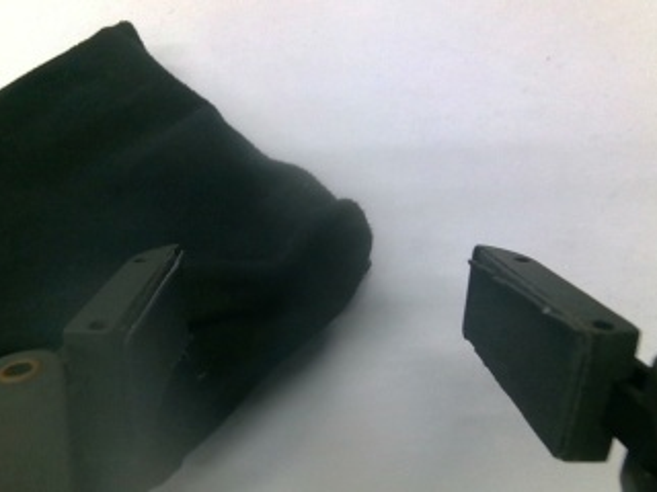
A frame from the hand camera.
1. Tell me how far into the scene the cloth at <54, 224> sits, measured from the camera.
Estimated at 16.7 cm.
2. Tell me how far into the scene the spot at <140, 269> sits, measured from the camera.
Estimated at 8.6 cm.
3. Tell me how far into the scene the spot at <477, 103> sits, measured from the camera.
Estimated at 19.0 cm.
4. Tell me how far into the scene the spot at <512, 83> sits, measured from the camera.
Estimated at 19.4 cm.
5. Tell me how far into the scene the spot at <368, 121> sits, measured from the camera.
Estimated at 18.9 cm.
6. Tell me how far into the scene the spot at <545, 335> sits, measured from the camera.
Estimated at 7.6 cm.
